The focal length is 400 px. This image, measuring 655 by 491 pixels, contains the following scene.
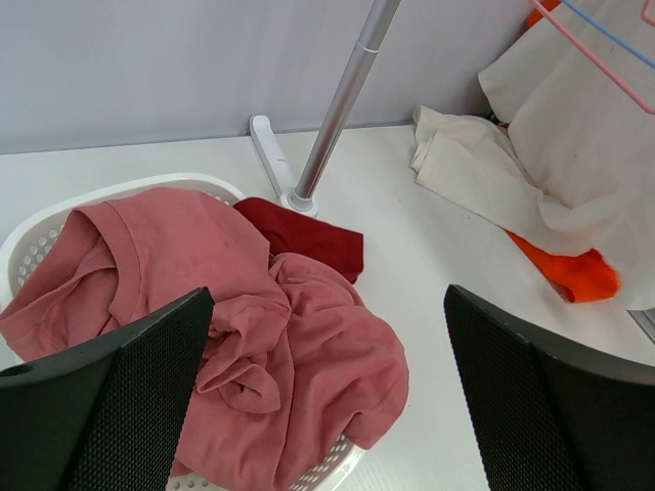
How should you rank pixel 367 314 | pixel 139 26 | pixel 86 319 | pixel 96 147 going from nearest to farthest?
pixel 86 319
pixel 367 314
pixel 139 26
pixel 96 147

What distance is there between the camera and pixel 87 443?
7.5 centimetres

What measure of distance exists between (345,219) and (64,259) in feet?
1.167

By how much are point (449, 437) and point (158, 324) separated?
1.376 ft

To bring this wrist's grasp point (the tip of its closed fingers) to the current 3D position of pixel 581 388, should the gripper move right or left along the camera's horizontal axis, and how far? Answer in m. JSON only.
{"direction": "right", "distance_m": 0.046}

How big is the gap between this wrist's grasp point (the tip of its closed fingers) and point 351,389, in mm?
229

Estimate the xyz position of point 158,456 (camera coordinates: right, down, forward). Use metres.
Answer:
(-0.046, 0.055, 0.104)

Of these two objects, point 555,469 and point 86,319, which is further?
point 86,319

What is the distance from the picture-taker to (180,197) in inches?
14.20

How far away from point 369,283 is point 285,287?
172mm

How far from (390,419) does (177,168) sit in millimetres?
435

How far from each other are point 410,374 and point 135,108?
1.641 ft

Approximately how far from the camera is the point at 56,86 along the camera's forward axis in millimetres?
477

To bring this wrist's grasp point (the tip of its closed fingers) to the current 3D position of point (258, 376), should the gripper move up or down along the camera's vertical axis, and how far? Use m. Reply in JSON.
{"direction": "down", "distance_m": 0.090}

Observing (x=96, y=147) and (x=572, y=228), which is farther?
(x=572, y=228)

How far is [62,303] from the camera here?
12.63 inches

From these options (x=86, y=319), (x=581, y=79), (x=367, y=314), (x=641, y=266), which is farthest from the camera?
(x=581, y=79)

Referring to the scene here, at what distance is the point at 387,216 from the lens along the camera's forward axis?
2.006 feet

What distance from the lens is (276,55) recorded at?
56.6cm

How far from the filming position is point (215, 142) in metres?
0.612

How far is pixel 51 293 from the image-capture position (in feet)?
1.002

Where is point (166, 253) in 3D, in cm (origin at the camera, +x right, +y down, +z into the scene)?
(-13.7, 0.4, 33.1)

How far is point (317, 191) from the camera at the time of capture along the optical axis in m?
0.602

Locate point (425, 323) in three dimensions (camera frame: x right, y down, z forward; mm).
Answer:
(122, 97, 516)

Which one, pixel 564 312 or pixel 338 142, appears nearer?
pixel 564 312

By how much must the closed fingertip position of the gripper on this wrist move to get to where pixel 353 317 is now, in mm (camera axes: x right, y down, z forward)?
(23, 47, 225)

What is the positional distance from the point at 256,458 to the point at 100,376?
11.08 inches
